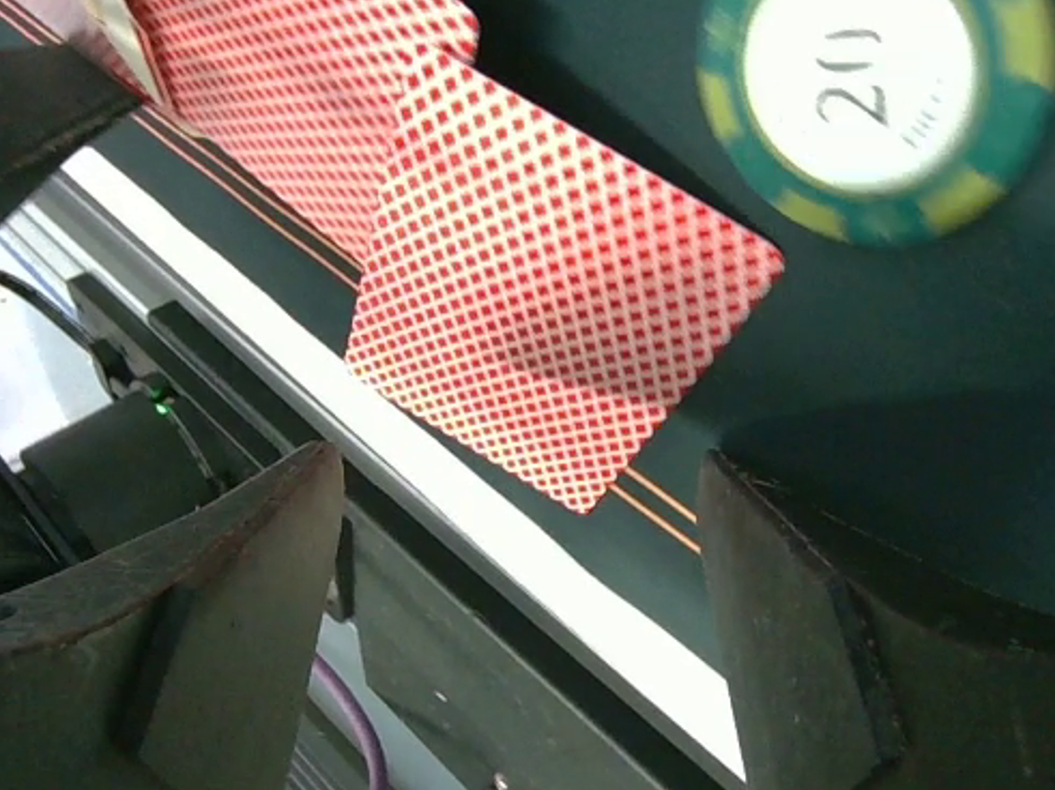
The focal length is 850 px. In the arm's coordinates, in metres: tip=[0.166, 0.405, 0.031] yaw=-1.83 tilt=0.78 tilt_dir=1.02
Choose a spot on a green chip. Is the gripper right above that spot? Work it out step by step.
Green chip: pixel (884, 56)
Going straight down, the gripper lands at: (574, 424)
Gap right in the picture: about 0.039 m
Gap up in the picture: about 0.078 m
Picture right, in the arm's axes = (cos(yaw), sin(yaw)) = (cos(-1.83), sin(-1.83)) = (-0.256, -0.967)
Picture up, in the arm's axes = (-sin(yaw), cos(yaw)) = (0.967, -0.256)
Move = gap right * picture right + gap up * picture up = 0.039 * (-0.256, -0.967) + 0.078 * (0.967, -0.256) = (0.065, -0.058) m
Goal = tip + move = (0.166, 0.405) + (0.065, -0.058) = (0.231, 0.347) m
Length of the move = sqrt(0.065^2 + (-0.058)^2) = 0.087 m
Lined up (within 0.02 m)? 0.087 >= 0.02, so no
